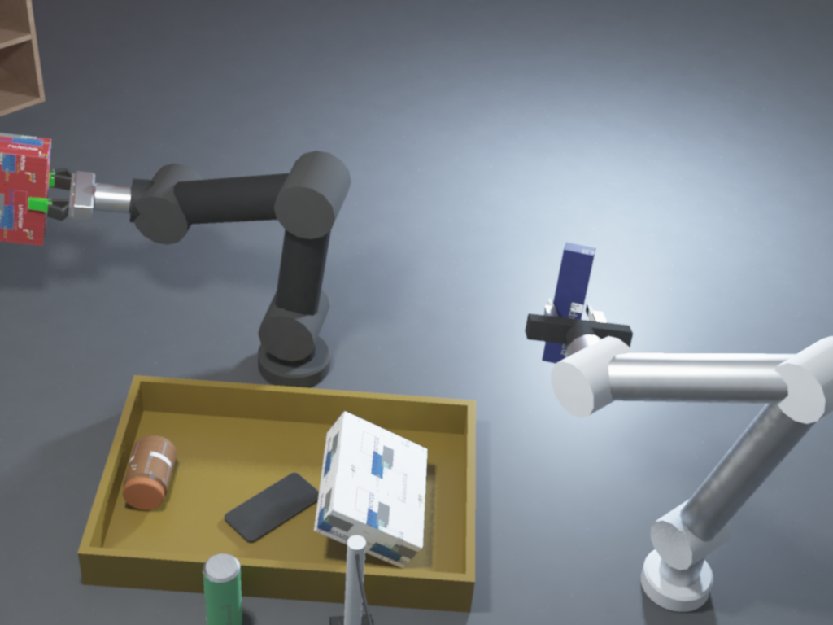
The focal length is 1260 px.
Tell me how much more distant the surface at (285, 328) is than the can at (222, 590). Report lengths in m.

0.42 m.

does the camera sit more than 1 m from the box at (570, 291)
Answer yes or no.

Yes.

Please identify which of the phone at (272, 507) and the surface at (0, 122) is nearest the camera.

The phone at (272, 507).

I want to know how far the can at (222, 590) is from the phone at (272, 507). Report lengths in m.

0.28 m.

how much deeper in the frame is the surface at (529, 24) than the surface at (320, 424)
Report lengths in m.

1.28 m.

Calculate the distance from the surface at (190, 445) to the surface at (0, 122). Report lengths in m.

1.18 m.

From this vantage point, how far off is the surface at (190, 445)? Report lengths in m.

2.18 m.

Please verify whether the lens is less than 1 m from the surface at (5, 174). Answer yes or no.

No.

